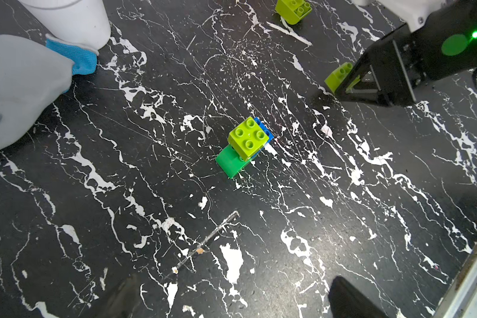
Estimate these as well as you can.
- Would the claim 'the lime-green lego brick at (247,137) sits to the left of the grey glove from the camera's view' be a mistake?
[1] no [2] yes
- 2
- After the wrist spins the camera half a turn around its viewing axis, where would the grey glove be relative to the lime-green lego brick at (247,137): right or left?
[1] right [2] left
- 1
